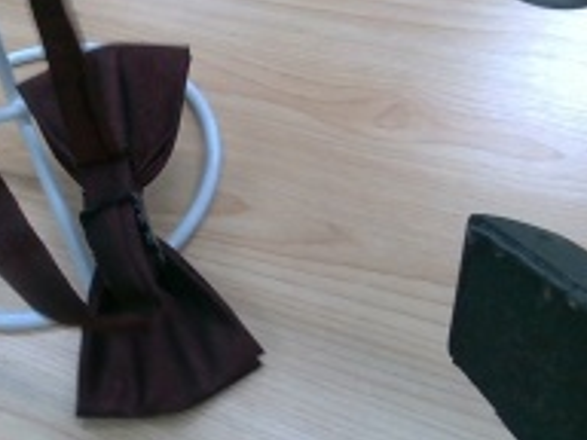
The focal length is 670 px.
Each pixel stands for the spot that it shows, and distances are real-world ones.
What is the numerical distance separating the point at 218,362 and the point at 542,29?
7.59 inches

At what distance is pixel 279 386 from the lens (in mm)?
198

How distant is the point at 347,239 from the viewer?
228 mm

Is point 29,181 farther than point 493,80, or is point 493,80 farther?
point 493,80

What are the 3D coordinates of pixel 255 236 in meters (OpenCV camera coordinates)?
(-0.014, 0.006, 0.227)

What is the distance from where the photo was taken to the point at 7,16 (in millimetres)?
294

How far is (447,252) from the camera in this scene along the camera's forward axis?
0.744 feet

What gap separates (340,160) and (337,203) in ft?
0.063

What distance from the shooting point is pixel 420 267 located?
0.731ft

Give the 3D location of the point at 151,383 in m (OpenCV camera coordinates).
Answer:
(-0.042, 0.048, 0.191)

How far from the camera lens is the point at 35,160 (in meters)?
0.222

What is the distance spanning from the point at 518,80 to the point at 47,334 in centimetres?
19.7

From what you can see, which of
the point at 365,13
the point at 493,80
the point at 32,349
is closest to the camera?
the point at 32,349

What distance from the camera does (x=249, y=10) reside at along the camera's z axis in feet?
0.969

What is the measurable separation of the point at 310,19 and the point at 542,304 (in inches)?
8.94

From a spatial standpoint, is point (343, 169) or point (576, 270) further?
point (343, 169)

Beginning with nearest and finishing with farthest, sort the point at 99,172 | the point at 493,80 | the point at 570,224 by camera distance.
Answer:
1. the point at 99,172
2. the point at 570,224
3. the point at 493,80

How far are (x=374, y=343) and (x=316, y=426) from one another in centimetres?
3.1

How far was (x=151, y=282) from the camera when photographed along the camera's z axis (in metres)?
0.178

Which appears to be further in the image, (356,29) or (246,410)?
(356,29)

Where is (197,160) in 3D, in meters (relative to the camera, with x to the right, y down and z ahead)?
(-0.036, -0.022, 0.244)

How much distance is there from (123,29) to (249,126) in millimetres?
82

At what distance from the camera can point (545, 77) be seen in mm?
273
